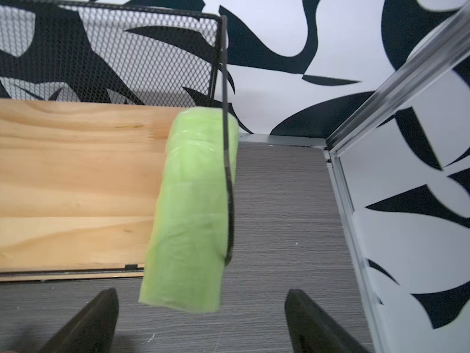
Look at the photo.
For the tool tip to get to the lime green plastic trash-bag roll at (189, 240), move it 11mm left, 6mm up and 31mm forward.
